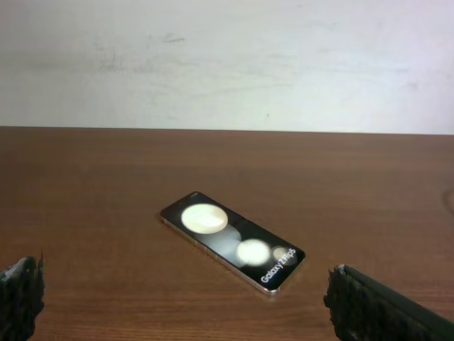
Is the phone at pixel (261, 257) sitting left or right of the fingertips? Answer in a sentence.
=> To center on the phone at pixel (261, 257), the arm must translate right.
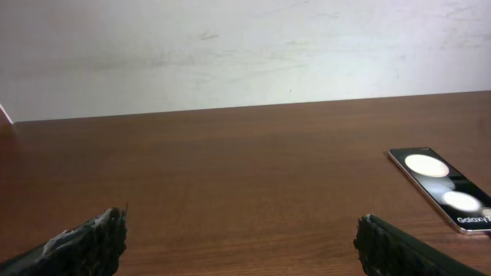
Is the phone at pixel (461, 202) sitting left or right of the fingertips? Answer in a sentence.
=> To center on the phone at pixel (461, 202), the arm must translate right.
